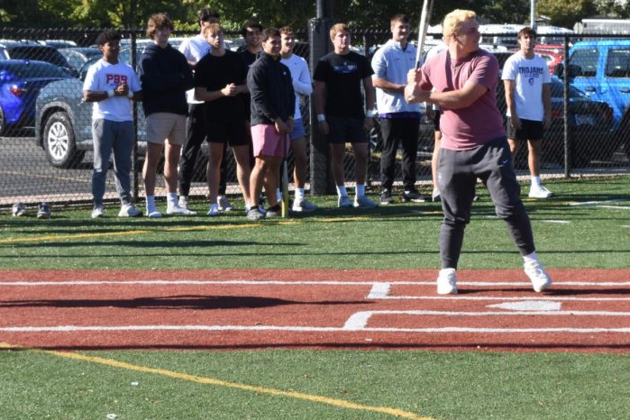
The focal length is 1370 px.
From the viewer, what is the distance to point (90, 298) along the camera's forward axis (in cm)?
979

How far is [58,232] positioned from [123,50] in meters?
5.11

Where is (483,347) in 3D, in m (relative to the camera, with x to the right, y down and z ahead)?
(0.97, 0.79, 7.87)

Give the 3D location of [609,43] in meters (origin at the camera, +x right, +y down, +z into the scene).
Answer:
(4.45, -2.51, 20.51)

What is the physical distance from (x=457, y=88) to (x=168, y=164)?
19.9 ft

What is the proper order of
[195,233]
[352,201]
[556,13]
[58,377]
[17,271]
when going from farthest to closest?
[556,13], [352,201], [195,233], [17,271], [58,377]

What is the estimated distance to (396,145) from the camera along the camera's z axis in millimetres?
15961

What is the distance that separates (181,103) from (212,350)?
7.21 m

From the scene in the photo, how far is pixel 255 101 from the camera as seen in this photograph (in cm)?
1418

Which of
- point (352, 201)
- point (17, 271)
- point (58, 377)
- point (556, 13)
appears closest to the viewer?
point (58, 377)

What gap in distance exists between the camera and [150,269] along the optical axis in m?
11.1

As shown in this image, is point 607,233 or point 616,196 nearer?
point 607,233

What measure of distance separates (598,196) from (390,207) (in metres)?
2.89

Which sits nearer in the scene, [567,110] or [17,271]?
[17,271]

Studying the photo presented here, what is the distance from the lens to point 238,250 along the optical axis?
12240mm

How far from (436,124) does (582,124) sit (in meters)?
6.82

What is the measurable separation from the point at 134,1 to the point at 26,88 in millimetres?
17987

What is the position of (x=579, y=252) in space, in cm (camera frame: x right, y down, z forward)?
(229, 37, 1184)

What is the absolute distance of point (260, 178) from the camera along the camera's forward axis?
573 inches

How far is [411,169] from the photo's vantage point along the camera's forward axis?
52.7 ft

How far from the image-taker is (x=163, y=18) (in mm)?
14726

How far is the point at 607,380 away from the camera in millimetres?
6992
